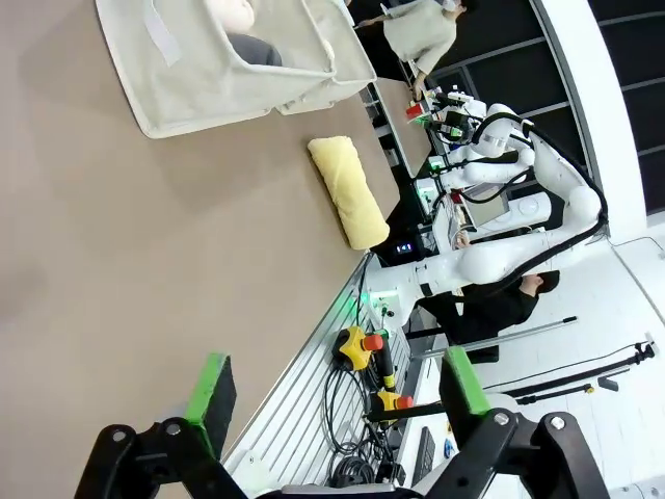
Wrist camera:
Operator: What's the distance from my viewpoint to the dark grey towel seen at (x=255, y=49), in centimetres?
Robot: about 44.7 cm
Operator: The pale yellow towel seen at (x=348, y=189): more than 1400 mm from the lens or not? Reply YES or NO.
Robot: NO
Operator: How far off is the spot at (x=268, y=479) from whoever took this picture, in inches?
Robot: about 21.2 in
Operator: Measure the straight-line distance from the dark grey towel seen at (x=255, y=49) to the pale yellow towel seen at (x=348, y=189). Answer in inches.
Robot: about 11.8 in
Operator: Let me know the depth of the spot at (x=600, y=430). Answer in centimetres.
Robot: about 203.8 cm
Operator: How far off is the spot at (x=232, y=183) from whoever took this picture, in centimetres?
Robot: about 46.0 cm
